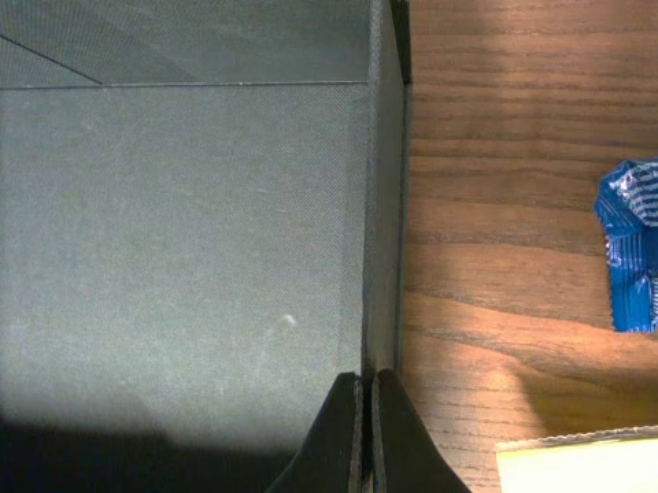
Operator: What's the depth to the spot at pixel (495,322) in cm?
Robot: 16.0
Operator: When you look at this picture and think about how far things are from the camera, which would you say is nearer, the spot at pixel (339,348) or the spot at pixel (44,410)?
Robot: spot at pixel (339,348)
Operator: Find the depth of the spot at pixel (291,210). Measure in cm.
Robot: 17.2
